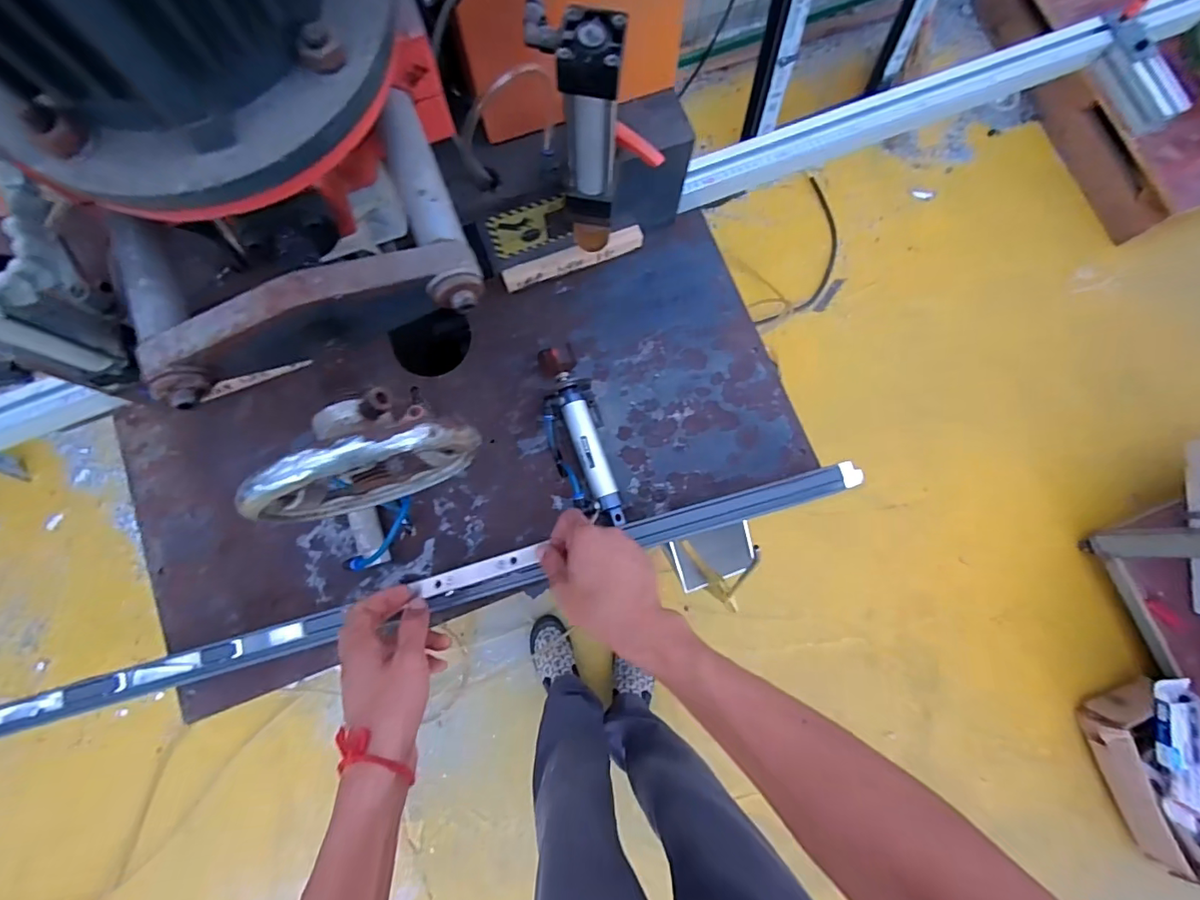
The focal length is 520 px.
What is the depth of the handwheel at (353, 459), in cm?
26.7
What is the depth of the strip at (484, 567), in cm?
53.2
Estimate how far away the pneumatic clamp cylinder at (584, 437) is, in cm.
61.1
